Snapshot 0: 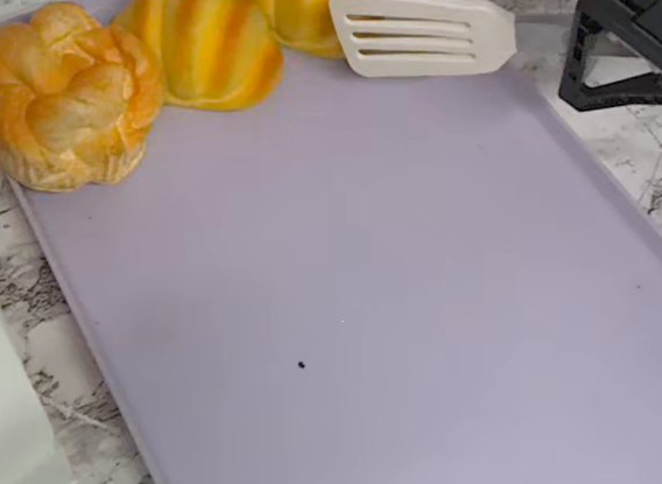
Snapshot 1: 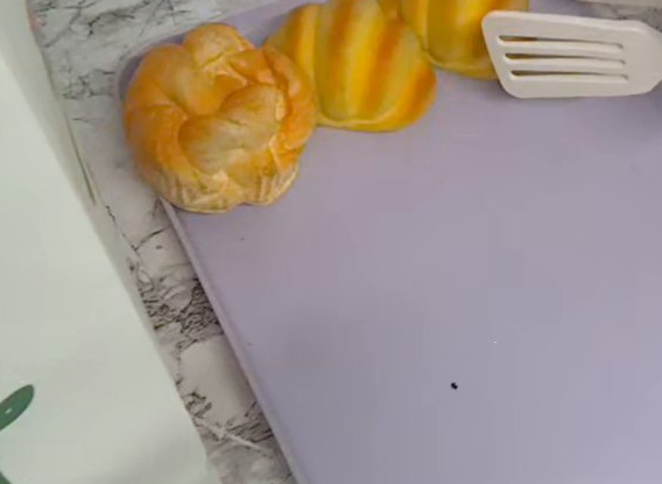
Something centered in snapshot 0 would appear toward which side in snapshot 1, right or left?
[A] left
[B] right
B

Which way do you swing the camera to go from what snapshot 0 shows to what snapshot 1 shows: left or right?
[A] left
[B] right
A

